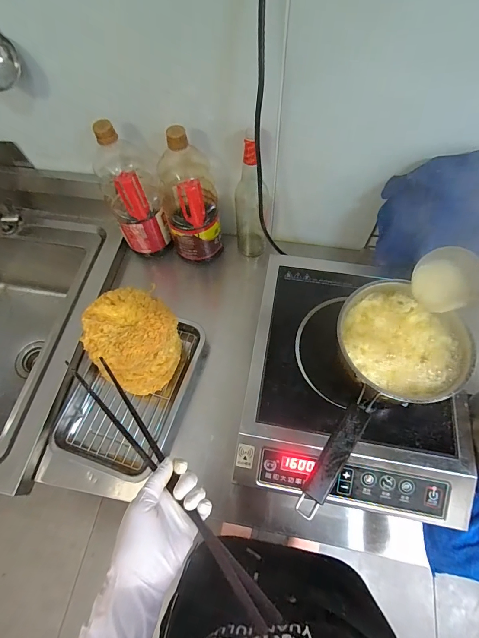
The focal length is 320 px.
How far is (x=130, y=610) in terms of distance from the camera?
0.282 meters

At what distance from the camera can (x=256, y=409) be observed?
51.9 centimetres

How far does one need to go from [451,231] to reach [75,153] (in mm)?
766

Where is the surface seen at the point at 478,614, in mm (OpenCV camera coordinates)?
(783, 970, 1063)

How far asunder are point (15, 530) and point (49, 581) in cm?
22.6

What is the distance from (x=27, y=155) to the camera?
2.367 feet

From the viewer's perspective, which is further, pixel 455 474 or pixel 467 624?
pixel 467 624

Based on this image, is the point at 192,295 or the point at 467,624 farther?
the point at 467,624

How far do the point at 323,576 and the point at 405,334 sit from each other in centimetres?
43.7

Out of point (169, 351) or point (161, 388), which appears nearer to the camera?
point (169, 351)

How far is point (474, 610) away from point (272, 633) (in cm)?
126.4

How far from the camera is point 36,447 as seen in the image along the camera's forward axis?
589mm

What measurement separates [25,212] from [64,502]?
1088 mm

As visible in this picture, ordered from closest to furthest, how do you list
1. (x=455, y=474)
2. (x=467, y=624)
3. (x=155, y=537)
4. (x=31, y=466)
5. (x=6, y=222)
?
(x=155, y=537)
(x=455, y=474)
(x=31, y=466)
(x=6, y=222)
(x=467, y=624)

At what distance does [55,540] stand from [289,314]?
4.353ft

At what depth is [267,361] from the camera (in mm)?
555

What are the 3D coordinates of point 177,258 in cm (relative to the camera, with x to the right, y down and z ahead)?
(-15.4, -15.1, 80.7)

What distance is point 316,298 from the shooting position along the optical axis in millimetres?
604

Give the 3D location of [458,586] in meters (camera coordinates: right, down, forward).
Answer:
(0.744, 0.908, 1.101)

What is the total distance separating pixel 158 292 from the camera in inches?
33.41

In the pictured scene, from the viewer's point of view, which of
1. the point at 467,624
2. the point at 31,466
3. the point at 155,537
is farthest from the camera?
the point at 467,624

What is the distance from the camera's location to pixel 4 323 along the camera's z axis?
1070mm

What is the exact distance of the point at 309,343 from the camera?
1.862 ft
